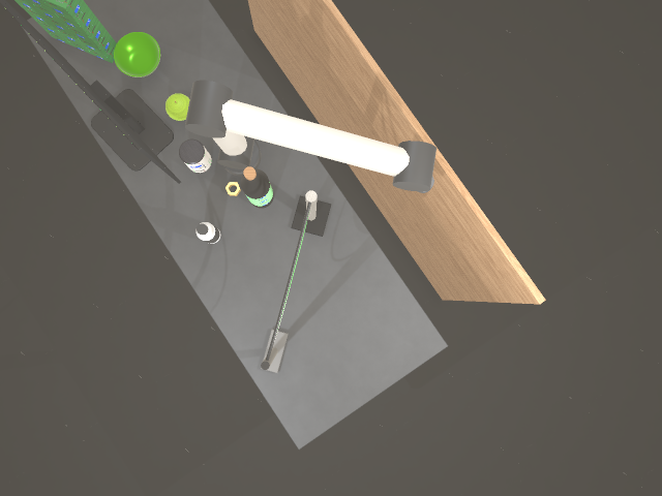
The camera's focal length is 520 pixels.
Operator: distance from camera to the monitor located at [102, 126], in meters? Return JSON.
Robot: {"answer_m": 1.55}
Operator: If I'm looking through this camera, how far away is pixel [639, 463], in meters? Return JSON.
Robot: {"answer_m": 2.40}
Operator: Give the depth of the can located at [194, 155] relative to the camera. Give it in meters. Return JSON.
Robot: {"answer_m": 1.45}
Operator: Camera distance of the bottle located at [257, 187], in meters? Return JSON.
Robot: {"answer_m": 1.34}
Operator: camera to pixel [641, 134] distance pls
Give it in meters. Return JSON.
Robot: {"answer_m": 2.54}
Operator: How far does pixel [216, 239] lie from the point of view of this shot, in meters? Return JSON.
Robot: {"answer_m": 1.51}
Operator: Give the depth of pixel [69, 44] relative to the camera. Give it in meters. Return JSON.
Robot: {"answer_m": 1.58}
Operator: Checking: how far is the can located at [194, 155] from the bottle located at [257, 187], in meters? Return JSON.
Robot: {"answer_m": 0.25}
